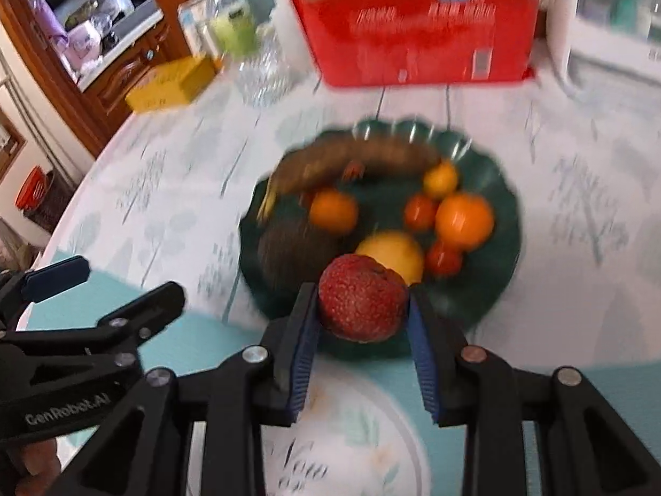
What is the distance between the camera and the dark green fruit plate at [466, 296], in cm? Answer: 22.4 cm.
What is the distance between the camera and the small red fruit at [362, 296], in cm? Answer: 10.5 cm.
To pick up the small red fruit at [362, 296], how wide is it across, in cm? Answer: 3.1 cm.
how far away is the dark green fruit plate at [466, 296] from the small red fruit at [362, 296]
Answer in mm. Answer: 145 mm.
